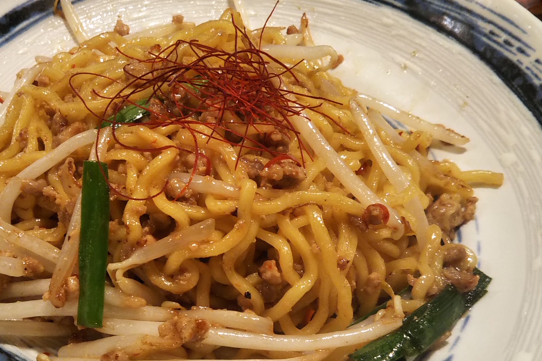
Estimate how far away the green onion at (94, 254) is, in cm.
23.3
